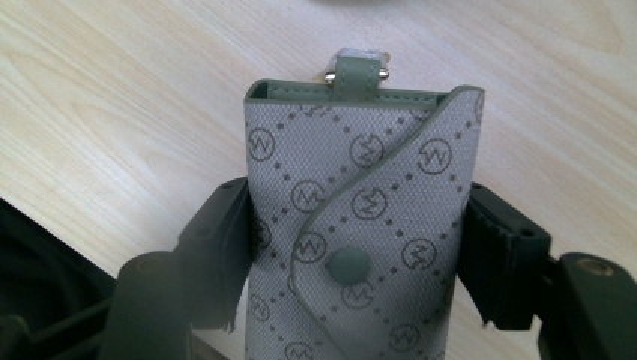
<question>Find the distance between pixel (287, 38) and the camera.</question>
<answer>14.7 centimetres</answer>
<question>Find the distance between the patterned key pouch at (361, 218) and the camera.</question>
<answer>7.8 centimetres</answer>
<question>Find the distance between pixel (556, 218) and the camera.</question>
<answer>15.5 centimetres</answer>
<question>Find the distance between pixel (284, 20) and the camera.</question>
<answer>14.5 centimetres</answer>
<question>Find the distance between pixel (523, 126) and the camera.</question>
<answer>14.7 centimetres</answer>
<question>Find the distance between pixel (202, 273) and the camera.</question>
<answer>6.7 centimetres</answer>
